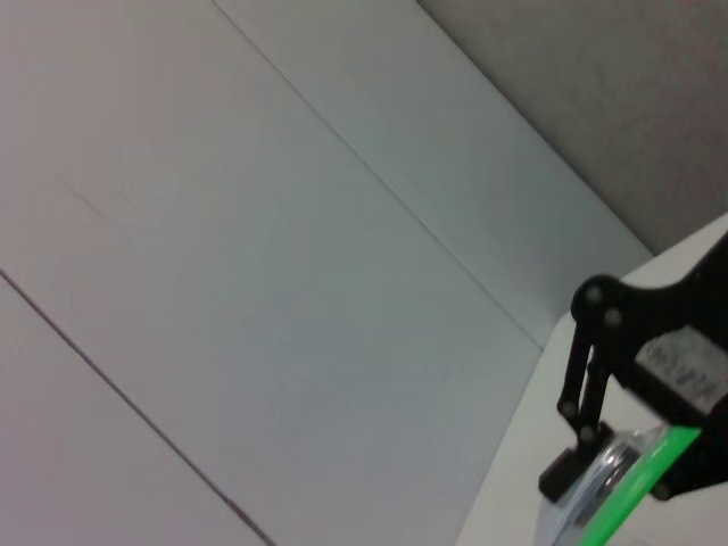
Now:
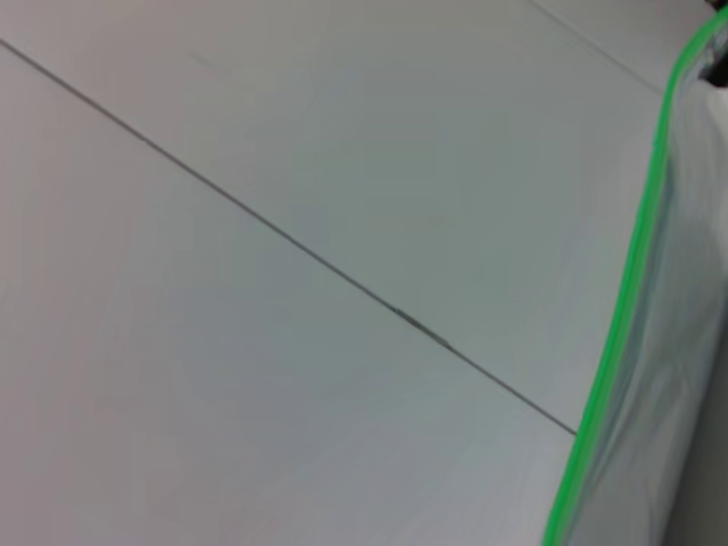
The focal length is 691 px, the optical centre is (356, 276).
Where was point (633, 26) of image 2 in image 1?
[490, 248]
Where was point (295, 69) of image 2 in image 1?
[169, 222]
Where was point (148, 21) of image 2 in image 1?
[24, 142]
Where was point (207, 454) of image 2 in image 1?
out of view
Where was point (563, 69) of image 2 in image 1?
[425, 274]
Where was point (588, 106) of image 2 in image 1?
[442, 312]
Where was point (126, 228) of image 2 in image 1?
out of view
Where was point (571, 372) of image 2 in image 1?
out of view
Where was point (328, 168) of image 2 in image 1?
[180, 327]
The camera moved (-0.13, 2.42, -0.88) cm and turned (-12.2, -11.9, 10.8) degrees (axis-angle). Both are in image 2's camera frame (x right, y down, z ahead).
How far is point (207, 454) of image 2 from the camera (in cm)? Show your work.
Match in image 1: out of view, so can't triangulate
Estimated depth ~ 42.6 cm
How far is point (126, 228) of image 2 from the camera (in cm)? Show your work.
Match in image 1: out of view, so can't triangulate
Estimated depth ~ 46.6 cm
